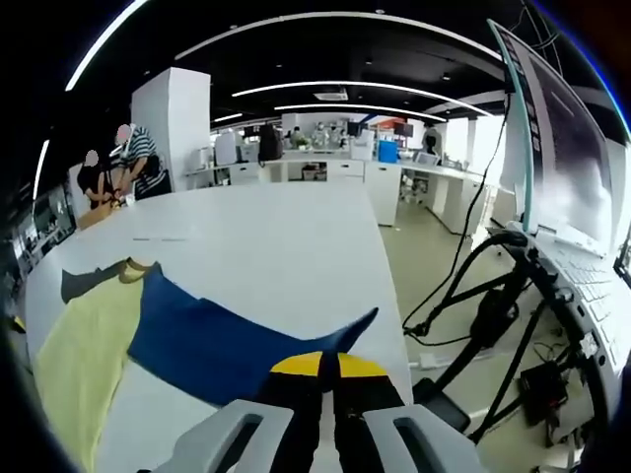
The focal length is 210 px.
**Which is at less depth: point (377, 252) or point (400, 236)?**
point (377, 252)

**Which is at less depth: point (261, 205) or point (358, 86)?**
point (261, 205)

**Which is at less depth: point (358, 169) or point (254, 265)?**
point (254, 265)

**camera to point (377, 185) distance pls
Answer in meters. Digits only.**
2.10

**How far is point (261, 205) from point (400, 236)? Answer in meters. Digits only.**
1.91

